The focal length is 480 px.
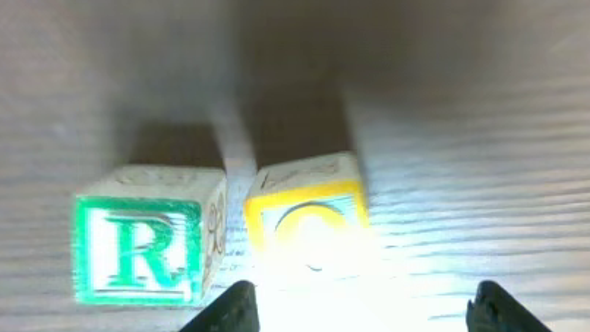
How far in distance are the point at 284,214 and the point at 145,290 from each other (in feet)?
0.127

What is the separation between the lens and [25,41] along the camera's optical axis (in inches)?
5.55

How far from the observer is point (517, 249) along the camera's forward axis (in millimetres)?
148

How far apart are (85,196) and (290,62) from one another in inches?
2.48

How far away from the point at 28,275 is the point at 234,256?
0.062 meters

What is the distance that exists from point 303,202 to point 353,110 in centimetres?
3.8

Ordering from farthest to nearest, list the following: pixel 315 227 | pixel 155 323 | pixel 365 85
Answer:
pixel 155 323 > pixel 365 85 > pixel 315 227

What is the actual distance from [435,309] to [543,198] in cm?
5.1

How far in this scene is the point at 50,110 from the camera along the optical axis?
0.477ft

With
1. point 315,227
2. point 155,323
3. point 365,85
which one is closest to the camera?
point 315,227

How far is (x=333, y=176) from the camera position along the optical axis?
0.123 m

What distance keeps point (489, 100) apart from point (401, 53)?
0.031m

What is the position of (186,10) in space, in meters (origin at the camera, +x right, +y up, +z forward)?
(-0.030, 0.044, 0.136)

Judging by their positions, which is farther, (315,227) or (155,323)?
(155,323)

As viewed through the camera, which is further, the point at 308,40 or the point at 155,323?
the point at 155,323

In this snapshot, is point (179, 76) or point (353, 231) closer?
point (353, 231)

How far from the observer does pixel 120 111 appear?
0.144 metres

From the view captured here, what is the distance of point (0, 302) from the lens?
160mm

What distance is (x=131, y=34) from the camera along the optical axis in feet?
0.456

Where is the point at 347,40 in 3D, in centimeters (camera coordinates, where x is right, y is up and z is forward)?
(1.5, 3.6, 13.6)

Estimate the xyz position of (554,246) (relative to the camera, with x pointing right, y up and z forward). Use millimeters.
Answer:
(85, -27, 147)

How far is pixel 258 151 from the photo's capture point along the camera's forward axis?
0.145 meters

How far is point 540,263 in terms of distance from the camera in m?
0.148
